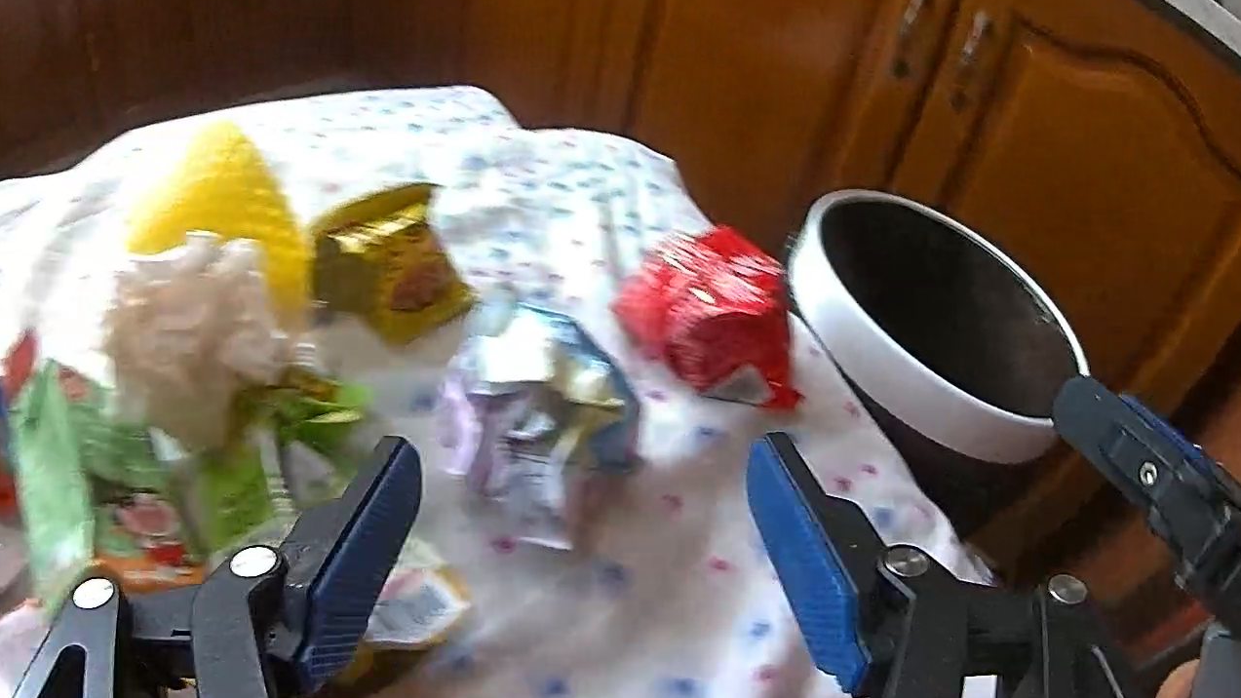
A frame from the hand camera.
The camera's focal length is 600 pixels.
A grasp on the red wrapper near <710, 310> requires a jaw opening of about 7.5 centimeters.
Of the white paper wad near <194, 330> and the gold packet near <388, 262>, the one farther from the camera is the gold packet.
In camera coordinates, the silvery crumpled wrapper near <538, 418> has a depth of 17.4 centimeters.
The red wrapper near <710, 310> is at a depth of 21.5 centimeters.
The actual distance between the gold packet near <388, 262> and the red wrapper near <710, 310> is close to 12.3 centimeters.
